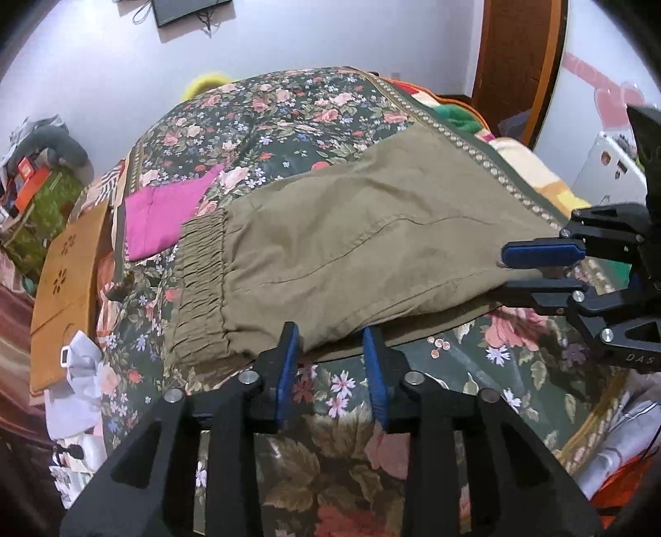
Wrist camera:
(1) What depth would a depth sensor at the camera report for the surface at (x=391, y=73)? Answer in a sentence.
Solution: The surface at (x=391, y=73) sits 143.4 centimetres from the camera.
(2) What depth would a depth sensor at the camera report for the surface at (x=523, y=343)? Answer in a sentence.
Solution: The surface at (x=523, y=343) sits 11.8 centimetres from the camera.
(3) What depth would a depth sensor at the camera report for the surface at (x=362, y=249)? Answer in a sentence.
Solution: The surface at (x=362, y=249) sits 16.2 centimetres from the camera.
